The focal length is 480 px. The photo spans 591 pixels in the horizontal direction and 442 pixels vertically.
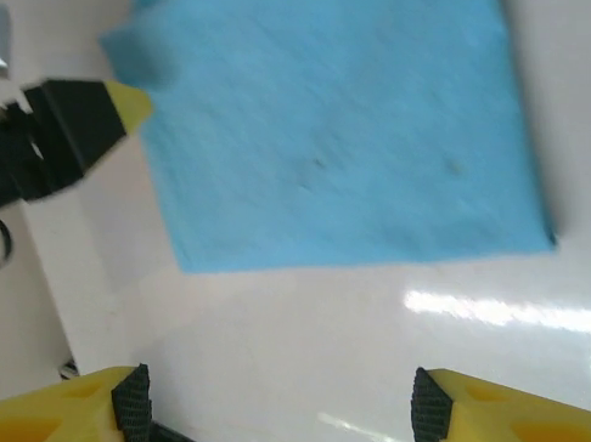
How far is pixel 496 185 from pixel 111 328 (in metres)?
0.50

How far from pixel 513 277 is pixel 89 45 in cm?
38.6

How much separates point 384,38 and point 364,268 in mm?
135

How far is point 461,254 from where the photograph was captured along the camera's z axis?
253 millimetres

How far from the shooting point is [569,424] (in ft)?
0.23

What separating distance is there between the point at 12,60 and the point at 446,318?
53.1 cm

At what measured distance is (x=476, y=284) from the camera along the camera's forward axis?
0.26 metres

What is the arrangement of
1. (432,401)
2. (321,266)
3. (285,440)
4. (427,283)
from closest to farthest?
(432,401) < (427,283) < (321,266) < (285,440)

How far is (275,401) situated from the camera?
15.97 inches

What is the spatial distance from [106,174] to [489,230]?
36.6 centimetres

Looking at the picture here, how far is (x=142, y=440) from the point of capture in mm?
90

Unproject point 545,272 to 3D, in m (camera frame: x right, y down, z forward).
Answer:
(0.119, 0.025, 0.231)

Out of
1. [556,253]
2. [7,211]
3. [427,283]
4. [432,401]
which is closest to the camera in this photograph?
[432,401]

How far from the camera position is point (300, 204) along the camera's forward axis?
31.3 centimetres

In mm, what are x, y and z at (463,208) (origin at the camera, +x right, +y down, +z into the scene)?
(85, -6, 245)

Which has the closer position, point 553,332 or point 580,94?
point 580,94

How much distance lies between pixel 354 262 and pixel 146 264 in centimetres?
25.4

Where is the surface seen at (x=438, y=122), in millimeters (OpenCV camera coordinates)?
(71, -49, 240)

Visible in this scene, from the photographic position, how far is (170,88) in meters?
0.34

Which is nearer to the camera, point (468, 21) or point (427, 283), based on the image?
point (468, 21)

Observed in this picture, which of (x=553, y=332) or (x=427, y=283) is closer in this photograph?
(x=553, y=332)

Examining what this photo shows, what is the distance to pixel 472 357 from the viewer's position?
272mm

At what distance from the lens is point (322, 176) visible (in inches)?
11.66
